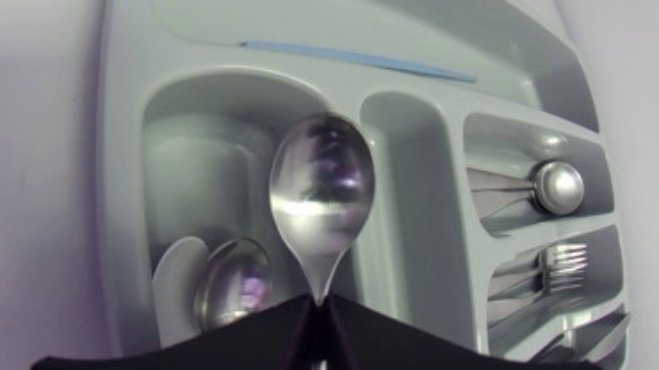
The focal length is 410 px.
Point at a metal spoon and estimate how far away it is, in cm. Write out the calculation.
Position in the image: (230, 294)
Edges: (198, 284), (269, 284)
Size in the image = 269 − 198 = 71 px
Actual size ≈ 2.1 cm
Distance = focal length × actual size / size in the image = 410 × 2.1 / 71 = 12.1 cm
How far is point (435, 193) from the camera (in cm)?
15.0
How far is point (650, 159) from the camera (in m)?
0.44
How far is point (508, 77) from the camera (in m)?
0.30
